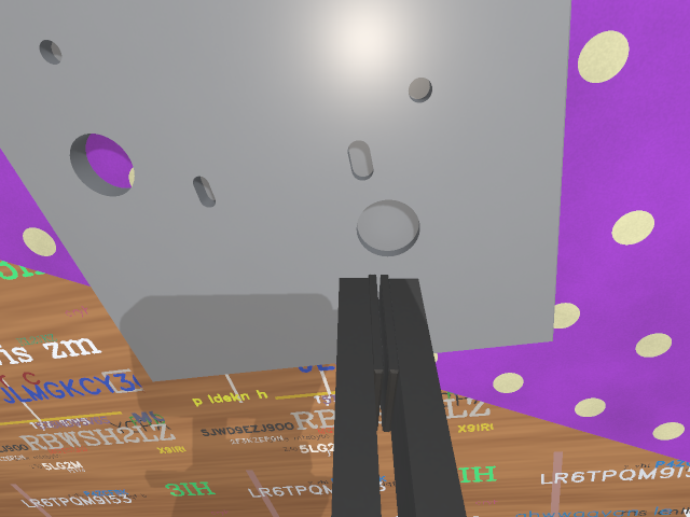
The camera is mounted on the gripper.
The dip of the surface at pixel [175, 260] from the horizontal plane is 0°.
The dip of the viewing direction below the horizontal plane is 59°.
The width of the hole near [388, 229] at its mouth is 0.02 meters.
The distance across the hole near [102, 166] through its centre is 0.02 meters.
